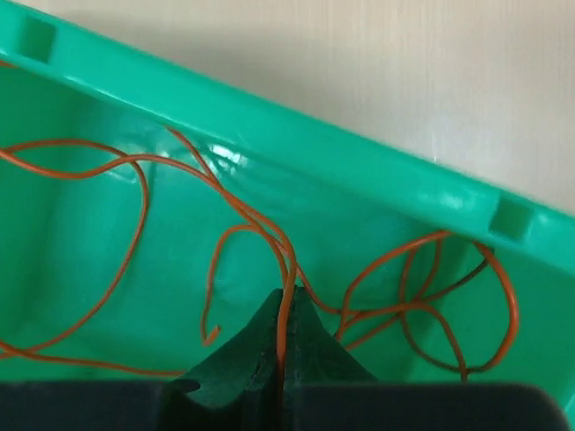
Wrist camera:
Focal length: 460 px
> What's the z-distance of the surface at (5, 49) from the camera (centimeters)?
About 10.5 cm.
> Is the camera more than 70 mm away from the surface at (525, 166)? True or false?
True.
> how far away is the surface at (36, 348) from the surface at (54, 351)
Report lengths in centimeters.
About 0.6 cm.
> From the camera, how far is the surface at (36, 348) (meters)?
About 0.173 m.
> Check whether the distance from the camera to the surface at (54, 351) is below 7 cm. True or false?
False.
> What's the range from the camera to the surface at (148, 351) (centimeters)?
About 17.5 cm.
